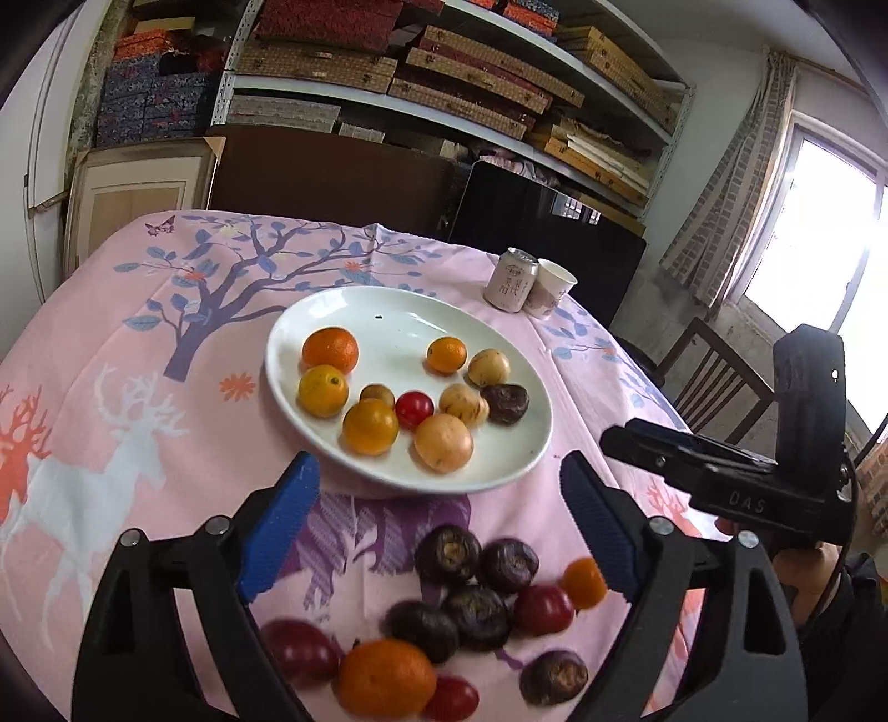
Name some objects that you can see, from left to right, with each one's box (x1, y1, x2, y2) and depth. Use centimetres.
white oval plate: [265, 287, 552, 493]; 36.7 cm
yellow round fruit: [297, 365, 349, 418]; 22.0 cm
yellow round fruit: [342, 398, 398, 456]; 21.3 cm
dark brown dried fruit: [383, 600, 460, 664]; 13.0 cm
red cherry tomato: [395, 390, 434, 431]; 25.2 cm
beige round potato: [413, 413, 473, 474]; 22.9 cm
dark brown dried fruit: [415, 524, 481, 586]; 17.9 cm
beige round potato: [438, 383, 490, 429]; 25.8 cm
dark brown dried fruit: [442, 586, 511, 651]; 15.2 cm
black flat screen television: [449, 162, 646, 328]; 111.9 cm
beige round potato: [467, 349, 511, 388]; 32.0 cm
dark brown dried fruit: [477, 538, 539, 595]; 18.1 cm
dark brown dried fruit: [481, 384, 529, 425]; 29.8 cm
silver beverage can: [483, 248, 539, 313]; 49.1 cm
red cherry tomato: [513, 585, 576, 636]; 15.1 cm
white paper cup: [523, 259, 578, 319]; 49.7 cm
brown wooden chair: [657, 318, 774, 444]; 71.5 cm

